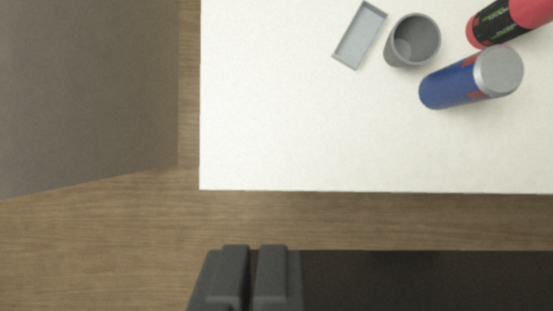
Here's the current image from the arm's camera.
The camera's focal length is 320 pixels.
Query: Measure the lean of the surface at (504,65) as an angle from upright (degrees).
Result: 90
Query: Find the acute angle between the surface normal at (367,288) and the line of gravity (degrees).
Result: 90
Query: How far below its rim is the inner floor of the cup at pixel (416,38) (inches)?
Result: 2.2
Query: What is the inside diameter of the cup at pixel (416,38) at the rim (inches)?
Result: 2.2
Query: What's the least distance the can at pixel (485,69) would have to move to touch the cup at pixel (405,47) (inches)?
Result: 0.8
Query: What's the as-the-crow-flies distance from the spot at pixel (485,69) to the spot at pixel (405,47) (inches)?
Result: 5.7
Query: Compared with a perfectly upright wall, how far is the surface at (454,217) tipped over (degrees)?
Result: 90
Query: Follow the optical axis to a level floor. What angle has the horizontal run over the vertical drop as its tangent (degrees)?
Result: 2
